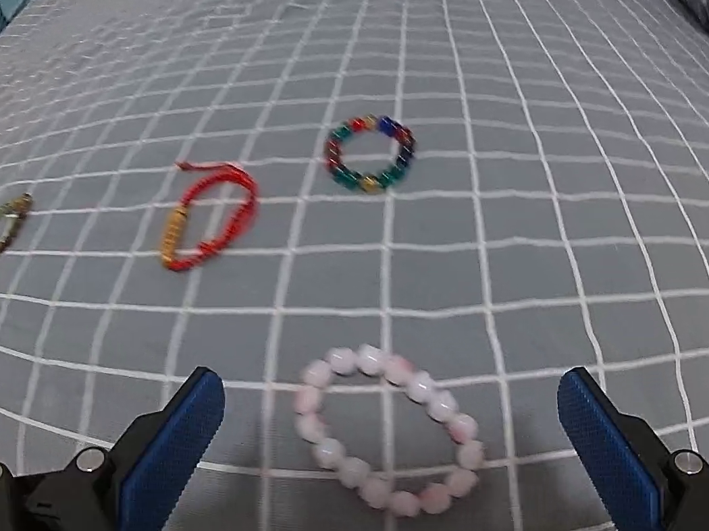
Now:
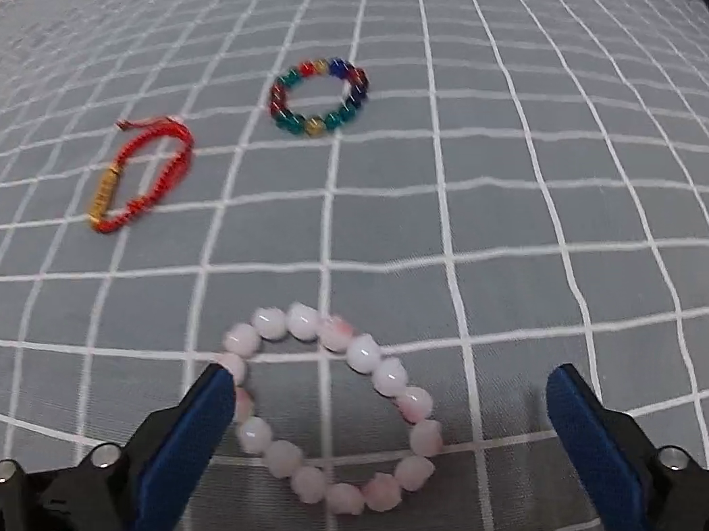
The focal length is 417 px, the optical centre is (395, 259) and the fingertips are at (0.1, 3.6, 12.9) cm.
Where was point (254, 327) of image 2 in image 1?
[328, 363]
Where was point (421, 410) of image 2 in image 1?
[468, 432]
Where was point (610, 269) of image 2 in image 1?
[621, 317]
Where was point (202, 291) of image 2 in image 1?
[278, 330]
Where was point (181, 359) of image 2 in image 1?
[261, 389]
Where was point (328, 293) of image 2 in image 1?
[389, 336]
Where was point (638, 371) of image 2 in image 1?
[641, 402]
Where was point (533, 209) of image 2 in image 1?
[558, 265]
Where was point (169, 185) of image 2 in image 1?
[238, 231]
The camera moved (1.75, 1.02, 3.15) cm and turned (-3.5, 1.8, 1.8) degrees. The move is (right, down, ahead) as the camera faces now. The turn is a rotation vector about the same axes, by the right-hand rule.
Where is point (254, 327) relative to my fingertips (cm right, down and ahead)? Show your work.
Match in image 1: (328, 363)
Lens distortion: too large to triangulate
Depth by eye ≈ 13.9 cm
Right of the camera ≈ -5.0 cm
Down from the camera ≈ 2.4 cm
Offset = (right, down, depth) - fingertips = (-5.0, 2.4, 13.9) - (0.1, 3.6, 12.9) = (-5.1, -1.2, 1.0) cm
Between the fingers? no
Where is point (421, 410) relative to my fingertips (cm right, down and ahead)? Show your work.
Match in image 1: (468, 432)
Lens distortion: too large to triangulate
Depth by eye ≈ 12.6 cm
Right of the camera ≈ 0.8 cm
Down from the camera ≈ 4.8 cm
Offset = (right, down, depth) - fingertips = (0.8, 4.8, 12.6) - (0.1, 3.6, 12.9) = (0.7, 1.2, -0.3) cm
Between the fingers? maybe
